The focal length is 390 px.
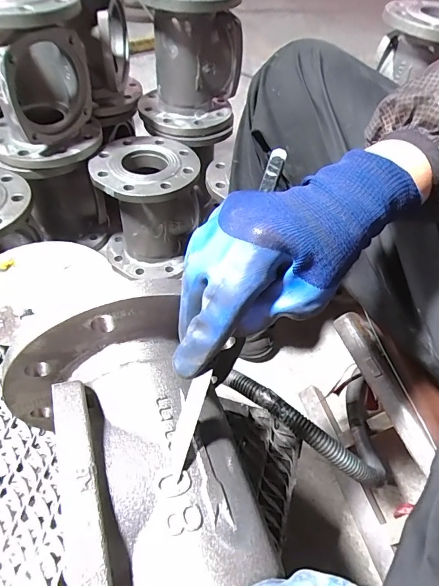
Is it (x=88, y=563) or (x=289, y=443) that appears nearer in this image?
(x=88, y=563)

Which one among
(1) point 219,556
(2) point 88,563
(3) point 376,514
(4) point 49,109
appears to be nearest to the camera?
(2) point 88,563

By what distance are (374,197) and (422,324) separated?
0.592 ft

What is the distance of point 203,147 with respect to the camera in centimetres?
79.5

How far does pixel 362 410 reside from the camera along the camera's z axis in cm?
57.2

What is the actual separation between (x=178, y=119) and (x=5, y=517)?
0.71 meters

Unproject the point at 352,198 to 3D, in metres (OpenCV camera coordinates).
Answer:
(0.082, -0.058, 0.236)

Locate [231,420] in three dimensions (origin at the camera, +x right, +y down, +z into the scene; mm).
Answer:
(13, 134, 407)

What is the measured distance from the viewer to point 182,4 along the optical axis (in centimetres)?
61.6

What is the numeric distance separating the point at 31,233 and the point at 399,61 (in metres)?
0.73

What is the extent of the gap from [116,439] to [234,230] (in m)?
0.14

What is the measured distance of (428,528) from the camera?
0.29 meters

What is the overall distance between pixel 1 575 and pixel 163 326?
0.25 meters

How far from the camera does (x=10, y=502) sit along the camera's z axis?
34.7cm

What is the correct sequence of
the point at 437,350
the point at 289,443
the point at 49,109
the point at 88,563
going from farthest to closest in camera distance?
1. the point at 49,109
2. the point at 289,443
3. the point at 437,350
4. the point at 88,563

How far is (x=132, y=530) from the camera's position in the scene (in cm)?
20.2

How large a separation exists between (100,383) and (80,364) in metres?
0.03

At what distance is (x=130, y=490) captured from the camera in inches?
8.31

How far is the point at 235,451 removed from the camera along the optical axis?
0.855 feet

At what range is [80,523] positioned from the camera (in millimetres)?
186

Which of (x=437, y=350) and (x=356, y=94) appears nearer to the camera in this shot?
(x=437, y=350)

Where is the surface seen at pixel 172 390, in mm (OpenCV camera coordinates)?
(-32, 65, 259)

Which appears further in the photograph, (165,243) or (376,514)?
(165,243)
